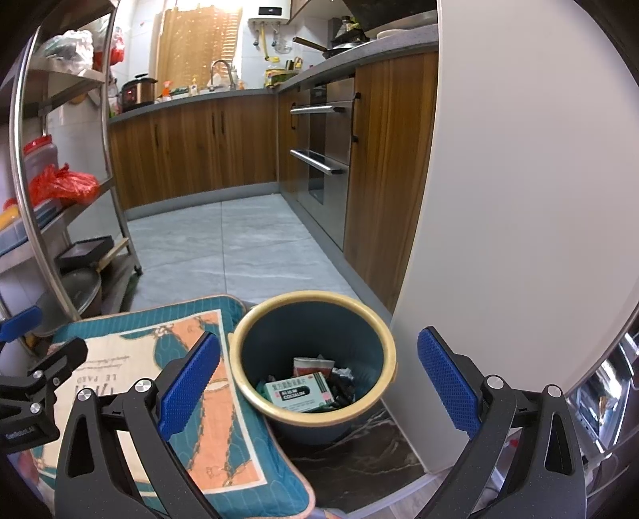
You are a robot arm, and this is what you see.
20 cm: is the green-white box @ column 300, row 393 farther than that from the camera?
yes
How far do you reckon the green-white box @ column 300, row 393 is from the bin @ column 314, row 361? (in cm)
8.9 cm
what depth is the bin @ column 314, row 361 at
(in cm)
48.6 cm
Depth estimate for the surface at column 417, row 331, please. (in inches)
14.9 in
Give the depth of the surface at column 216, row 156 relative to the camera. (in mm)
1446 mm
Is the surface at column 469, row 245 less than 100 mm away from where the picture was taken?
no
